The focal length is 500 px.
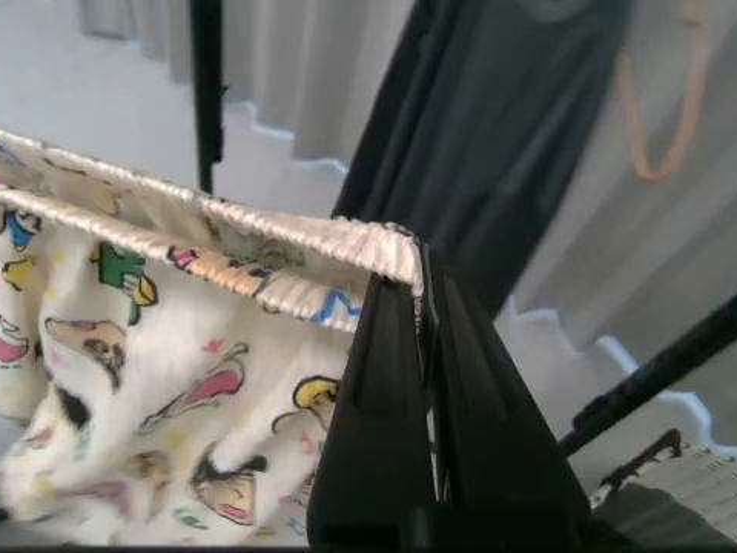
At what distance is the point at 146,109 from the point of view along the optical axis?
5.133ft

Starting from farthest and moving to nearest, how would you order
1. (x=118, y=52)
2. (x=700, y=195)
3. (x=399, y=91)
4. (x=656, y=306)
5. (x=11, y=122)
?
(x=118, y=52)
(x=11, y=122)
(x=656, y=306)
(x=700, y=195)
(x=399, y=91)

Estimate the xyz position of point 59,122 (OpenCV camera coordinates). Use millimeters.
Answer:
(-907, -452, 1450)

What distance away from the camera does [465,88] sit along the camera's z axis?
455mm

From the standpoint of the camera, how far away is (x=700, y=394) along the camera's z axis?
1240 mm

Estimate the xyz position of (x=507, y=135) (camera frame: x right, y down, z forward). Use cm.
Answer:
(10.1, -10.2, 35.9)

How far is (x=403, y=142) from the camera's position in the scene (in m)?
0.63

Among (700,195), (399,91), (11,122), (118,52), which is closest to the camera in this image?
(399,91)

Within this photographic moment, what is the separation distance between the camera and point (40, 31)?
1698 millimetres

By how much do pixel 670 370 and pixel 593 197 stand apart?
659 millimetres

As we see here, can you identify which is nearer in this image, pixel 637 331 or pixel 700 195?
pixel 700 195

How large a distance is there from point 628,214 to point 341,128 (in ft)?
2.71

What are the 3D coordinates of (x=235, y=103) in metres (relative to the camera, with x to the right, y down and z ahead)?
(-0.442, -0.575, 1.653)

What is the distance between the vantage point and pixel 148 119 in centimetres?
154.1

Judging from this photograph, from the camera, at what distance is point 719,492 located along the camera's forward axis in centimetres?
79.0

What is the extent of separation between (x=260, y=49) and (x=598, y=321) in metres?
1.21

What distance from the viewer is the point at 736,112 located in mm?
877

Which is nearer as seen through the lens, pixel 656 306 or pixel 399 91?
pixel 399 91

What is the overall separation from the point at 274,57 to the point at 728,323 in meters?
1.35

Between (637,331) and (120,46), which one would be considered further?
(120,46)

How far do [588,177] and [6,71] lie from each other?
1725 mm

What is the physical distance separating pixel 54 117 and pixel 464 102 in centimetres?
145.6

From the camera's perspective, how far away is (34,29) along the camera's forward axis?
169.6cm
